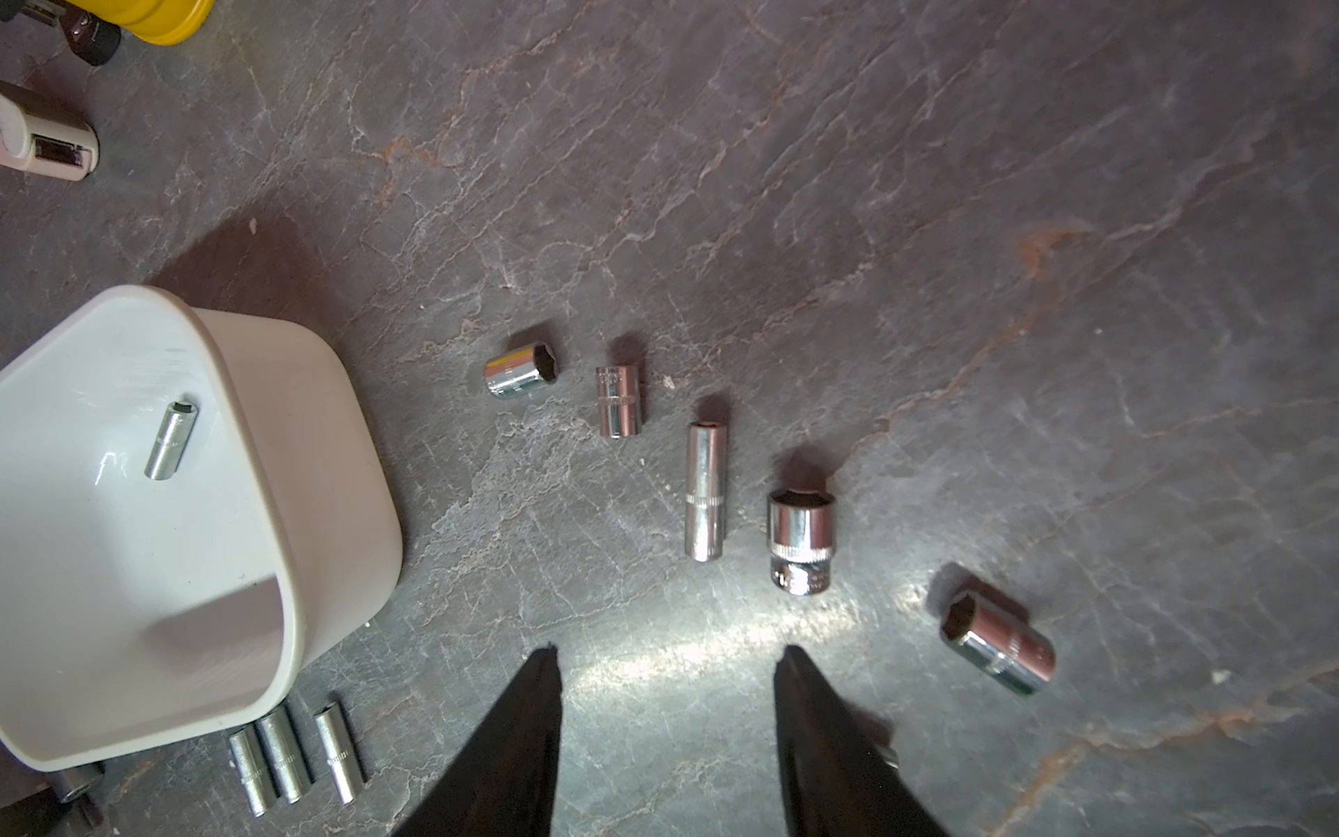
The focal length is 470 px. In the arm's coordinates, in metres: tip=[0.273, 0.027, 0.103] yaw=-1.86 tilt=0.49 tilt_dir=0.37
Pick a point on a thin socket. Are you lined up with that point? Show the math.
Thin socket: at (704, 498)
Spot straight below the gripper: (738, 529)
Gap right in the picture ≈ -0.012 m
Gap up in the picture ≈ 0.014 m
Picture right, in the arm's axes = (cos(yaw), sin(yaw)) = (cos(-1.86), sin(-1.86)) = (-0.285, -0.958)
Picture up, in the arm's axes = (-sin(yaw), cos(yaw)) = (0.958, -0.285)
Move = gap right × picture right + gap up × picture up = -0.012 × (-0.285, -0.958) + 0.014 × (0.958, -0.285) = (0.017, 0.008) m
Goal = tip + move = (0.273, 0.027) + (0.017, 0.008) = (0.290, 0.035) m
Length of the move = √(0.017² + 0.008²) = 0.019 m
Lined up (within 0.02 m)? 0.019 < 0.02, so yes
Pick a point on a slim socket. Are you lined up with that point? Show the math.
Slim socket: at (337, 745)
Spot straight below the gripper: (738, 529)
Gap right in the picture ≈ -0.210 m
Gap up in the picture ≈ -0.130 m
Picture right, in the arm's axes = (cos(yaw), sin(yaw)) = (cos(-1.86), sin(-1.86)) = (-0.285, -0.958)
Picture up, in the arm's axes = (-sin(yaw), cos(yaw)) = (0.958, -0.285)
Move = gap right × picture right + gap up × picture up = -0.210 × (-0.285, -0.958) + (-0.130) × (0.958, -0.285) = (-0.065, 0.238) m
Goal = tip + move = (0.273, 0.027) + (-0.065, 0.238) = (0.208, 0.265) m
Length of the move = √((-0.065)² + 0.238²) = 0.247 m
Lined up (within 0.02 m)? 0.247 ≥ 0.02, so no
